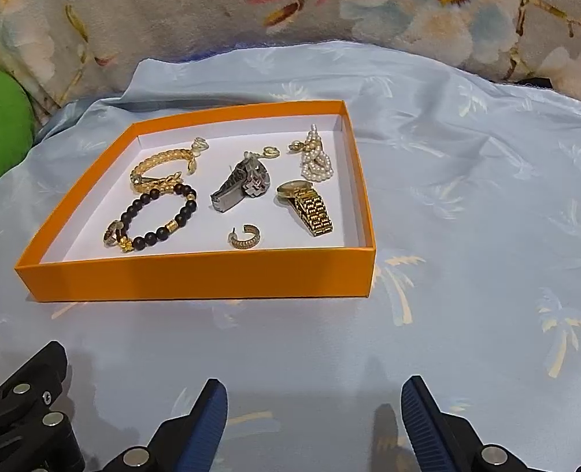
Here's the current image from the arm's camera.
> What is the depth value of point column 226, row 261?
around 16.0 cm
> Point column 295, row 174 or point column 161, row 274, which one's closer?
point column 161, row 274
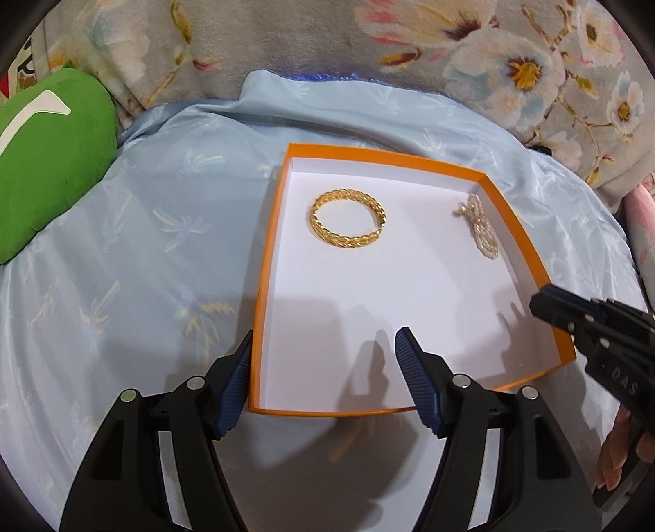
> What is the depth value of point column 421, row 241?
around 18.6 cm
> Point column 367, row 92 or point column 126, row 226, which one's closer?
point column 126, row 226
